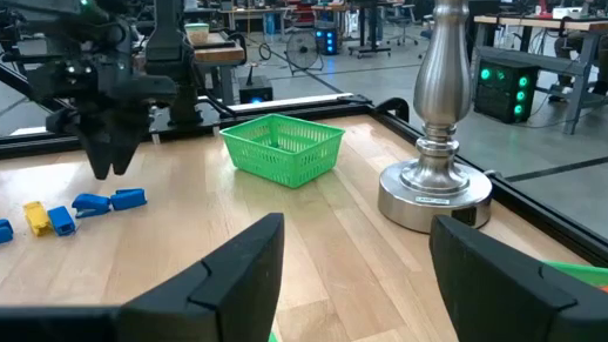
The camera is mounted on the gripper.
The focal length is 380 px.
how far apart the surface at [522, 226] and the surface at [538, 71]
299.5 cm
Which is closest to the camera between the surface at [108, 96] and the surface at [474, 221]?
The surface at [474, 221]
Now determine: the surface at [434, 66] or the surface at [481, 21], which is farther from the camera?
The surface at [481, 21]
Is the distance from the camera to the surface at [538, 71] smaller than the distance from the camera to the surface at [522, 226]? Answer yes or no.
No
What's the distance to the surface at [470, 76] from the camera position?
37.5 cm
